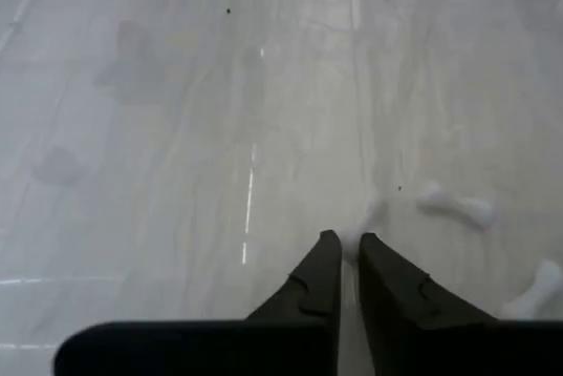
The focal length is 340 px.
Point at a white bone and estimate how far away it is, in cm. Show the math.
Pixel: (435, 201)
Edges: (422, 194), (494, 219)
Size in pixels = √((494 − 422)² + (219 − 194)²) = 76 px
Physical size ≈ 2.5 cm
Depth = focal length × physical size ÷ size in pixels = 340 × 2.5 ÷ 76 = 11.2 cm
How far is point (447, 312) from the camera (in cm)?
6.0
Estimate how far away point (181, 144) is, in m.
0.124
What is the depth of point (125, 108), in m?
0.130
